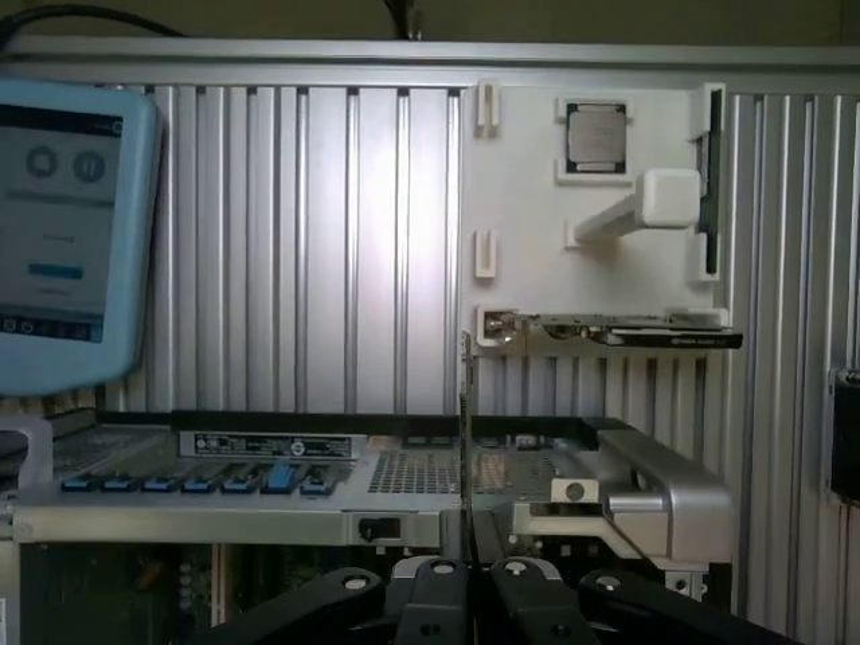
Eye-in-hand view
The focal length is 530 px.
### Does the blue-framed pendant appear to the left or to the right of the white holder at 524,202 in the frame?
Left.

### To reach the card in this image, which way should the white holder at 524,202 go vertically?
Down.

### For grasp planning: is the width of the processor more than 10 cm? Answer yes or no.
No.

